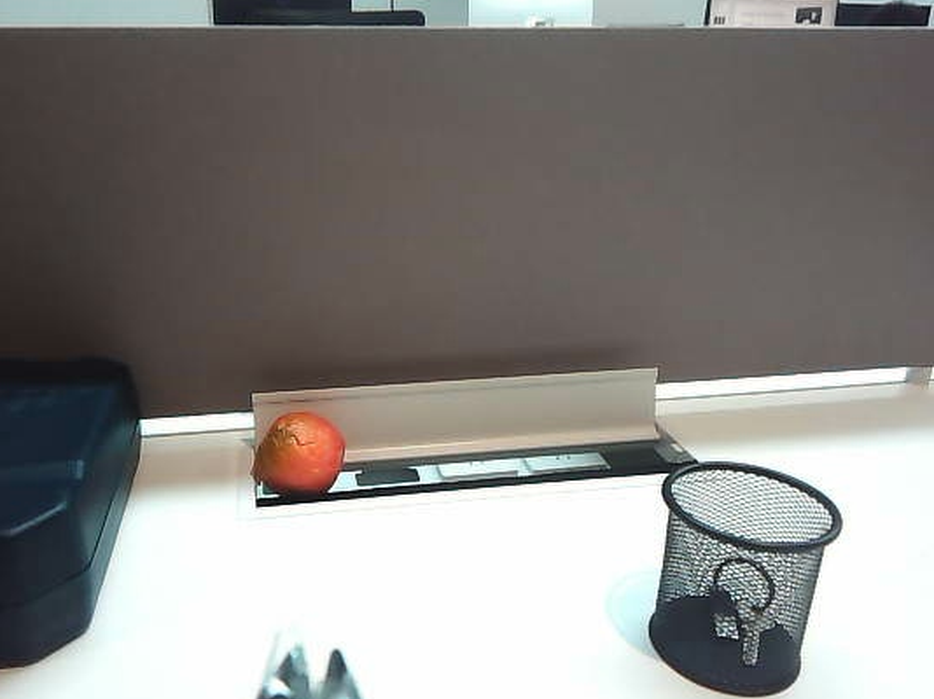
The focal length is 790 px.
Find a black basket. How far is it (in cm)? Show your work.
Pixel: (730, 633)
Opposite edges: (700, 682), (762, 469)
Apparent span = √((762 − 700)² + (682 − 469)²) = 222 px
Actual span ≈ 12.7 cm
Depth = focal length × actual span ÷ apparent span = 790 × 12.7 ÷ 222 = 45.2 cm
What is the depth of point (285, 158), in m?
0.634
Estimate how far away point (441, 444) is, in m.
0.715
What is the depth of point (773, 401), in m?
0.795
